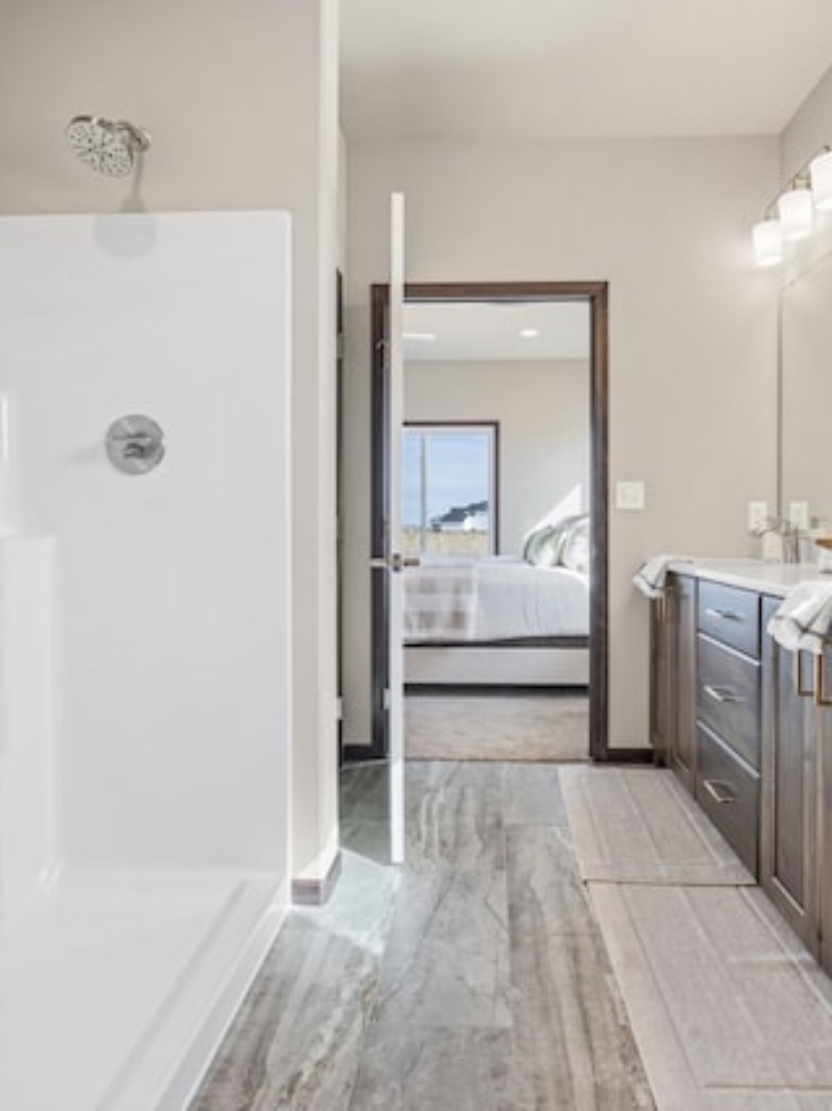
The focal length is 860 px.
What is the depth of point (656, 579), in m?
3.31
